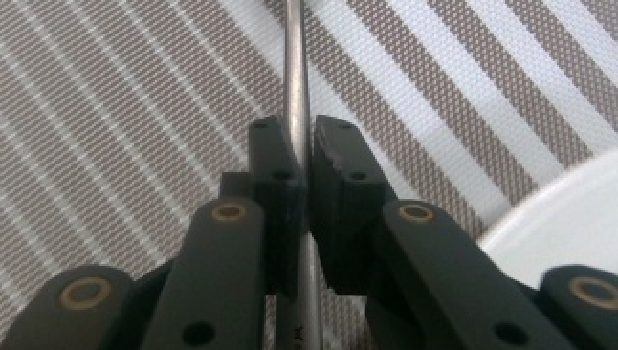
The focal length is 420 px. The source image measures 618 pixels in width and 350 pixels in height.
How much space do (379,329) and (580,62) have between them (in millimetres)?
123

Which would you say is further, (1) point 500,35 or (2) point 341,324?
(1) point 500,35

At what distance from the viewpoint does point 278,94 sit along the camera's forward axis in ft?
0.426

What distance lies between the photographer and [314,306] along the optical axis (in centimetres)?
9.4

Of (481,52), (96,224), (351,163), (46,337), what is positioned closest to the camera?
(46,337)

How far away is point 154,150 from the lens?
0.396ft

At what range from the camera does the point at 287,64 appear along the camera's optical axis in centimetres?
11.3

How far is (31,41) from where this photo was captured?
0.120 meters

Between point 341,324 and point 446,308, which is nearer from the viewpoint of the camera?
point 446,308

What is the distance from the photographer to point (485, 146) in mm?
138

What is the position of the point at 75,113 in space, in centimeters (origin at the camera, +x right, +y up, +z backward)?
(-7.0, 1.8, -11.9)

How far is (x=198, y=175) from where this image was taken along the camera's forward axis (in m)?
0.122

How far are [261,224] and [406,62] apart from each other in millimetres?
87

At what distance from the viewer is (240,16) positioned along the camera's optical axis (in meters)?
0.132

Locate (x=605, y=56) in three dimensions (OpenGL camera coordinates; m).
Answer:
(0.100, 0.040, -0.151)

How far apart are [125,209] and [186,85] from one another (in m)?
0.042

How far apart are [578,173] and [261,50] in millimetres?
92

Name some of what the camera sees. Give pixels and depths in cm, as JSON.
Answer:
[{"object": "metal fork", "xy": [295, 67], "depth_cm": 11.2}, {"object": "striped placemat", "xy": [39, 134], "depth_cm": 11.6}]
